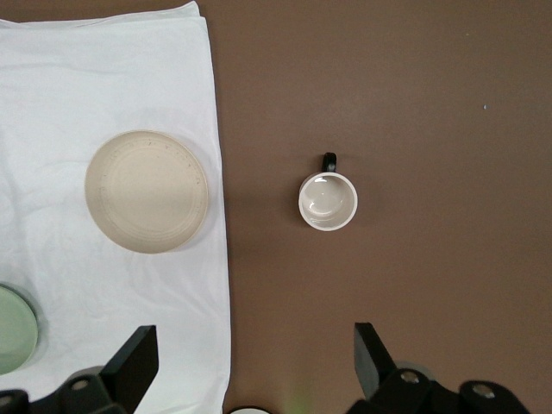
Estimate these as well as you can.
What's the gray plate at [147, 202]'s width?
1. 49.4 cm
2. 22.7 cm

2.

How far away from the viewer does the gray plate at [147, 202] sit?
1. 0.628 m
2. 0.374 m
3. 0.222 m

1.

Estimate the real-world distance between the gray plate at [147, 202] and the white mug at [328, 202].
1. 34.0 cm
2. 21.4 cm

1.

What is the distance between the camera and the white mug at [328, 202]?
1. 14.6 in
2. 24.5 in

2.

